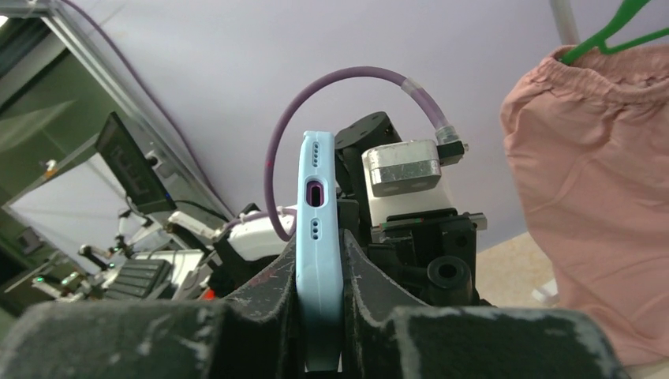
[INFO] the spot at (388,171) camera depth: 20.4 cm
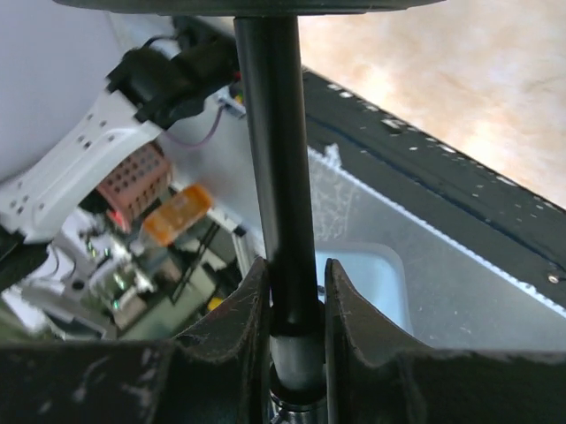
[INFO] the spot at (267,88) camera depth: 10.1 cm
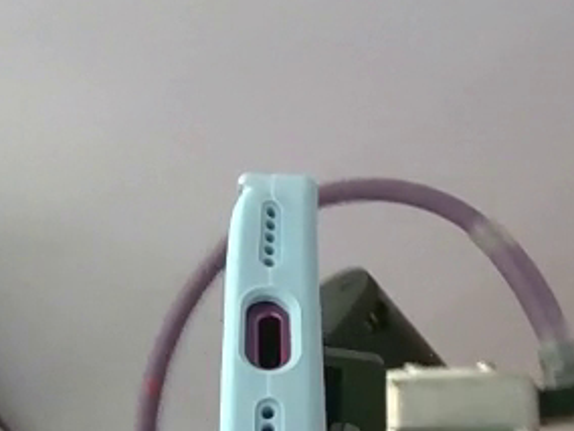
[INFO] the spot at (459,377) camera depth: 22.3 cm
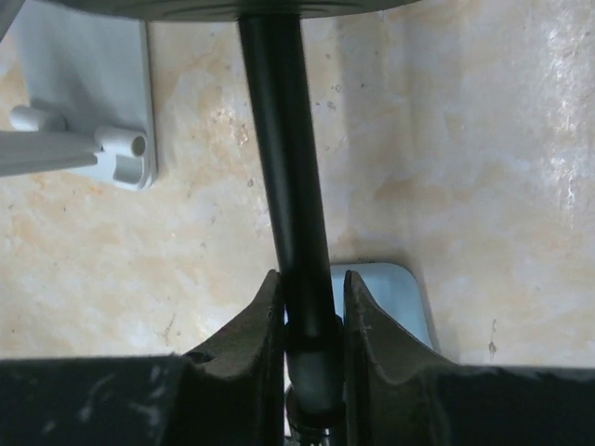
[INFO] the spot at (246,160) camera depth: 18.9 cm
